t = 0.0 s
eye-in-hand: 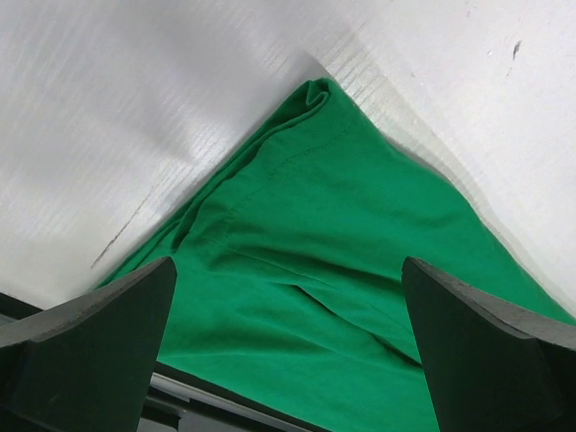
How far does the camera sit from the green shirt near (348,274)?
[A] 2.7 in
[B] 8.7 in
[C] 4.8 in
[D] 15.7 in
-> [B] 8.7 in
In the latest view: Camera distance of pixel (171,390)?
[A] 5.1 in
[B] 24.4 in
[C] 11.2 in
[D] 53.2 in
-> [C] 11.2 in
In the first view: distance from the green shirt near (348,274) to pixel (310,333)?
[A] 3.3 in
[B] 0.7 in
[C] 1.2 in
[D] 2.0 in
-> [D] 2.0 in
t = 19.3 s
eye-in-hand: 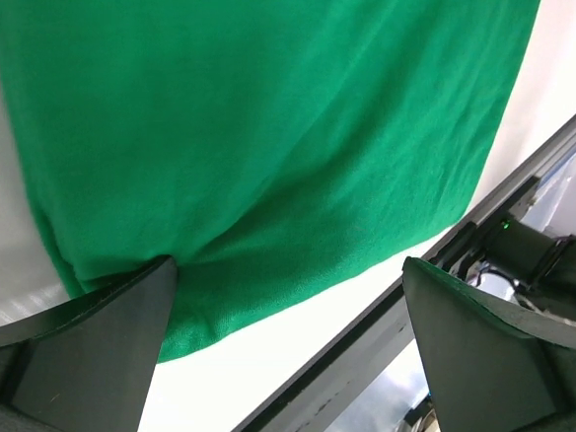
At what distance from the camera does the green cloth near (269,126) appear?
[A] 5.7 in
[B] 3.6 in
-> [A] 5.7 in
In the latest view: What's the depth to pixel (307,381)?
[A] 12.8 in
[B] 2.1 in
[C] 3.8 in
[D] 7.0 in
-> [A] 12.8 in
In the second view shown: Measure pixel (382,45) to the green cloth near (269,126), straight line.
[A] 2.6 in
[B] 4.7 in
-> [A] 2.6 in
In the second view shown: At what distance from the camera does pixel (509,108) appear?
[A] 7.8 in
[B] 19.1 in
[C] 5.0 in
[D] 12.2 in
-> [D] 12.2 in
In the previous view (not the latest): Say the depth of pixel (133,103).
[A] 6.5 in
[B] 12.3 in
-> [A] 6.5 in
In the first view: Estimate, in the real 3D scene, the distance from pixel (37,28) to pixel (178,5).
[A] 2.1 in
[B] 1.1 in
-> [A] 2.1 in
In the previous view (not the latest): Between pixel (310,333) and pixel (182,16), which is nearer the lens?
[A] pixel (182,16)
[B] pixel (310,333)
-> [A] pixel (182,16)
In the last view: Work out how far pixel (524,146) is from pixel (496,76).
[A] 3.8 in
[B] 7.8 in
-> [B] 7.8 in
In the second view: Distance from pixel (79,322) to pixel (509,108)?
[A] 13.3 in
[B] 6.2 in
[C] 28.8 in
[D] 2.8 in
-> [A] 13.3 in
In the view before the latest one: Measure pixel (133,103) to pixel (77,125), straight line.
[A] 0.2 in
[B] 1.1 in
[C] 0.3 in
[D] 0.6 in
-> [B] 1.1 in
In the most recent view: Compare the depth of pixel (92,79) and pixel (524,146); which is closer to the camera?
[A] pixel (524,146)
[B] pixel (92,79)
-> [B] pixel (92,79)
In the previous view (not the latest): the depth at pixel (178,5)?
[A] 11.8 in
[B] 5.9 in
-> [B] 5.9 in
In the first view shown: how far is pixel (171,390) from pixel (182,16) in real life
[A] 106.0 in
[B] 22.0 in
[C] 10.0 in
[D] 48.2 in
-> [C] 10.0 in
